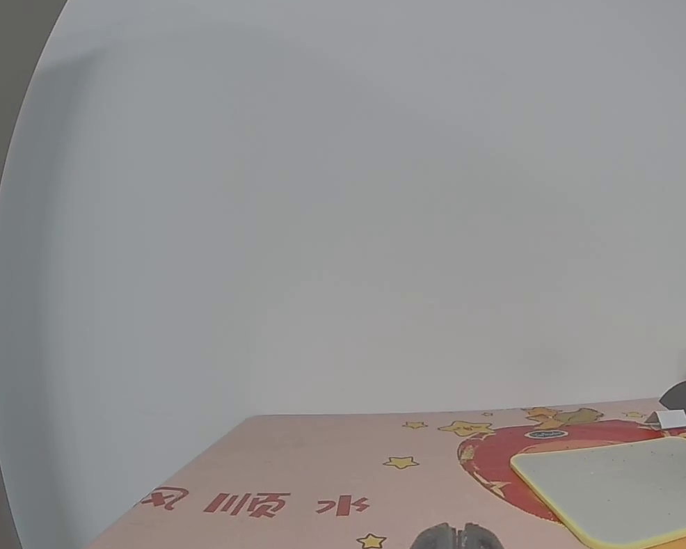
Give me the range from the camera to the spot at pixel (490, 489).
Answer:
The camera's distance to the spot at pixel (490, 489) comes out to 10.6 inches.
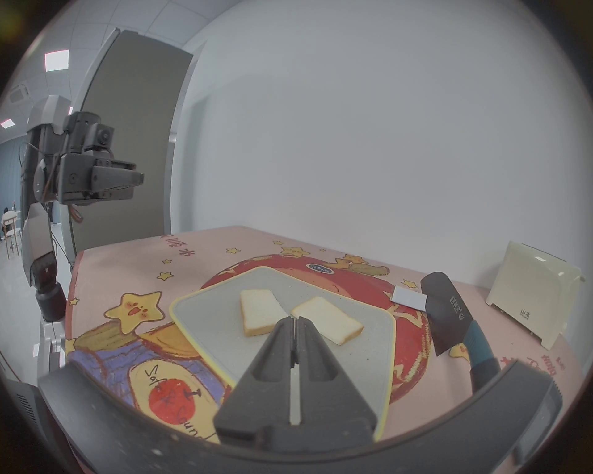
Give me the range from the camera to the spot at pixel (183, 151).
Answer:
The camera's distance to the spot at pixel (183, 151) comes out to 35.3 inches.
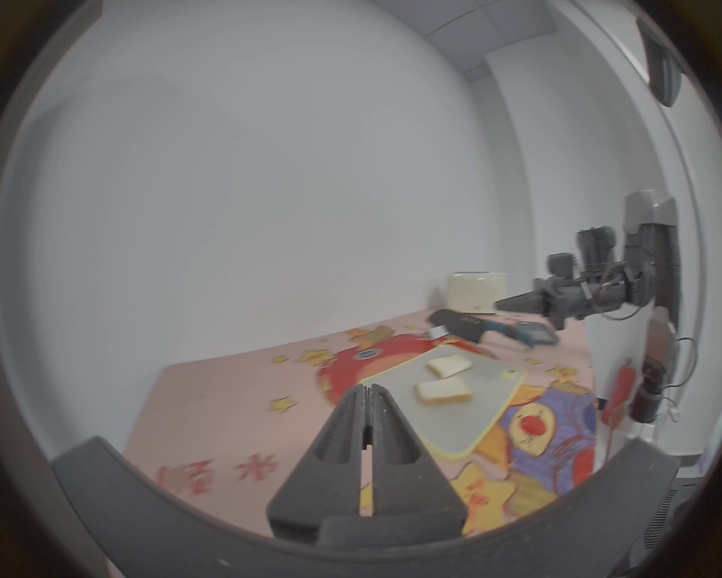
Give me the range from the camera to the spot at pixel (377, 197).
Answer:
The camera's distance to the spot at pixel (377, 197) comes out to 25.1 inches.
